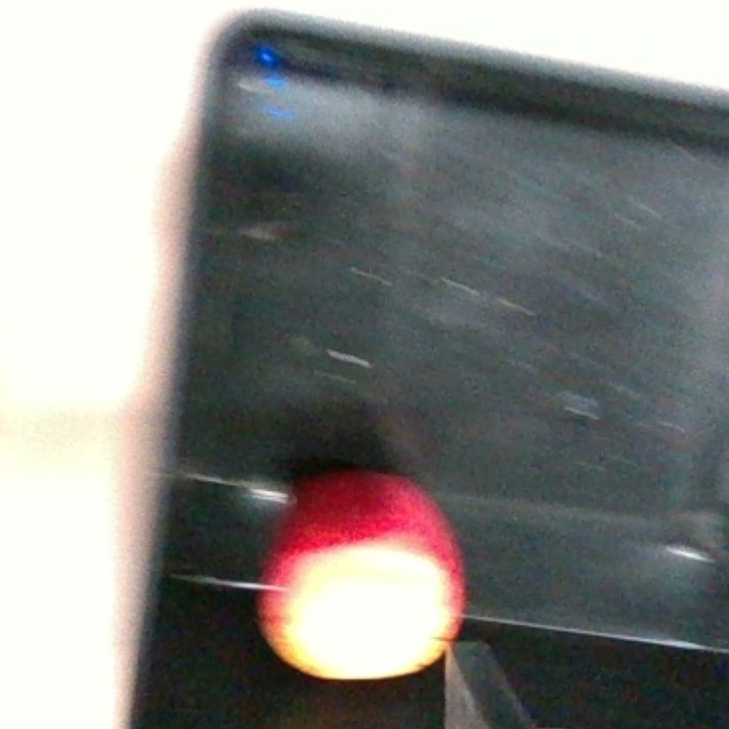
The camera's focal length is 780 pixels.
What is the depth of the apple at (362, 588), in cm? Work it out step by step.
Actual size ≈ 7.9 cm
Edge pixels: (362, 472), (362, 678)
Size in the image = 678 - 472 = 206 px
Depth = focal length × actual size / size in the image = 780 × 7.9 / 206 = 29.9 cm
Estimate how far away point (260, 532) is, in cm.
33.9
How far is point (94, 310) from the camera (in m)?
0.301
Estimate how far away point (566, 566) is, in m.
0.343
